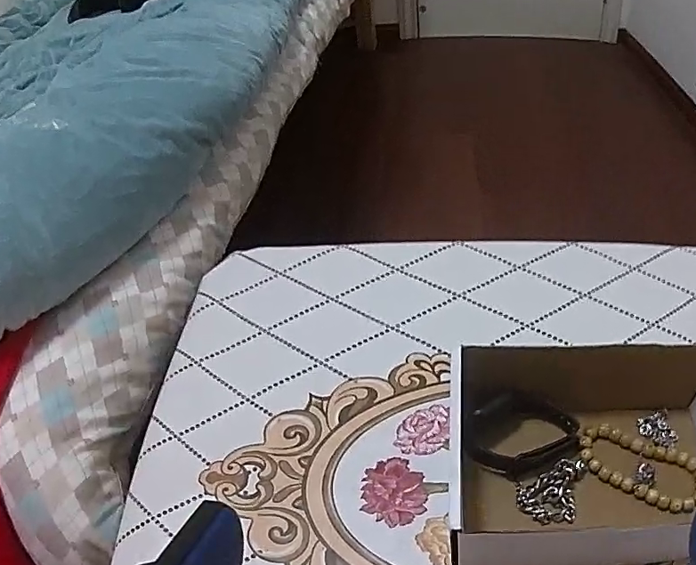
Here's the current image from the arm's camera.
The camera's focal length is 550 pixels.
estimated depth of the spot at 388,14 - 2128 millimetres
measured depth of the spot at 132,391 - 460 millimetres
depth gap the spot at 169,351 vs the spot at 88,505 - 137 millimetres
